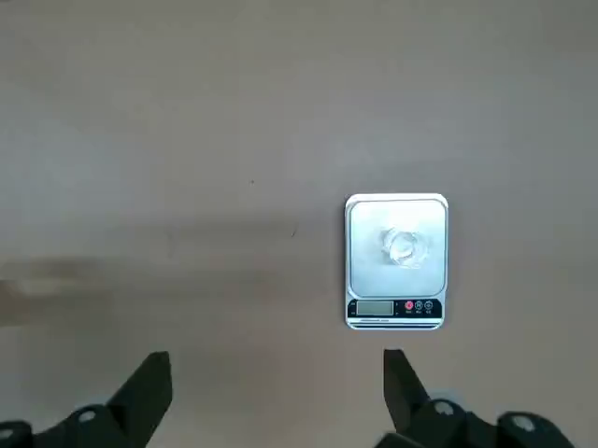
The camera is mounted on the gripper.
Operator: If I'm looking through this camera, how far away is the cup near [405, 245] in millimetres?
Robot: 511
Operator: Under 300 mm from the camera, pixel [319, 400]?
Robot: No
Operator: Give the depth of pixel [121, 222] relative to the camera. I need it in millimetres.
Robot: 562
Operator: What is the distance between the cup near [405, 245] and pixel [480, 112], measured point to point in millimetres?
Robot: 222
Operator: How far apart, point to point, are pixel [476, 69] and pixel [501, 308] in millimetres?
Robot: 356
